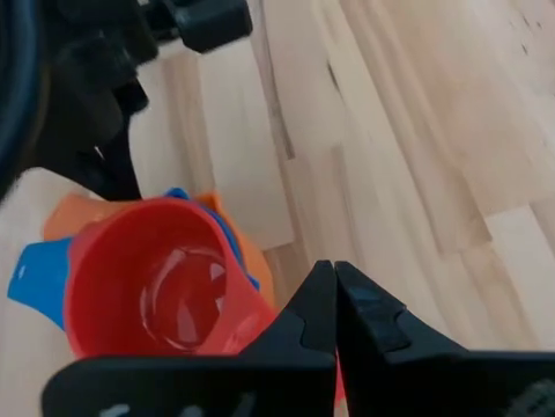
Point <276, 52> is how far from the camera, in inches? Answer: Approx. 10.5 inches
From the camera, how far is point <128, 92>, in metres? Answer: Approx. 0.167 metres
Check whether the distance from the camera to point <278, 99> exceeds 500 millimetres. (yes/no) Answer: No
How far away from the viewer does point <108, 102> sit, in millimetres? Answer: Approx. 118 millimetres
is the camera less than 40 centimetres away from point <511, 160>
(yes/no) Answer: Yes
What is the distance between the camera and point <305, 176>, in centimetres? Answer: Approx. 22.4 centimetres
